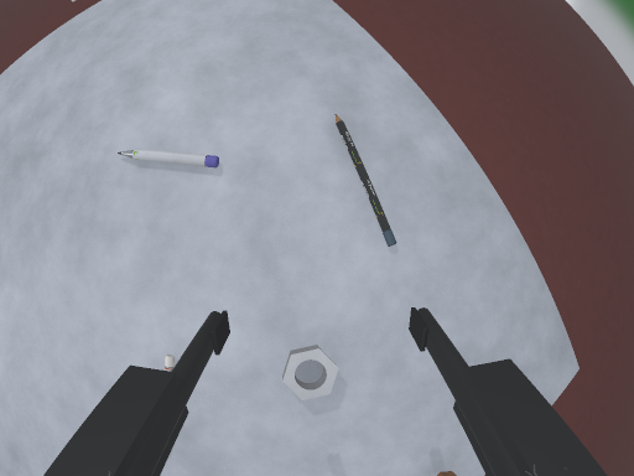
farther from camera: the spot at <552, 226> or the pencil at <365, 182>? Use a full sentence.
Of the spot at <552, 226> and the pencil at <365, 182>, the more remote from the camera is the spot at <552, 226>.

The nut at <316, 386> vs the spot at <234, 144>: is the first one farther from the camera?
nope

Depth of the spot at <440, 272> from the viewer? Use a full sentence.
Along the camera's viewing axis, the spot at <440, 272> is 26.7 cm out.

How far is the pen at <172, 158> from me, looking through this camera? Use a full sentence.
The pen at <172, 158> lies at roughly 25.1 cm from the camera.

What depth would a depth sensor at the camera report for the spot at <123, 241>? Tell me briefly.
The spot at <123, 241> sits 24.1 cm from the camera.

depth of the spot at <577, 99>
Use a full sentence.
The spot at <577, 99> has a depth from the camera of 153.0 cm.

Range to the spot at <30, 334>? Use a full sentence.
In camera coordinates, the spot at <30, 334> has a depth of 20.8 cm.

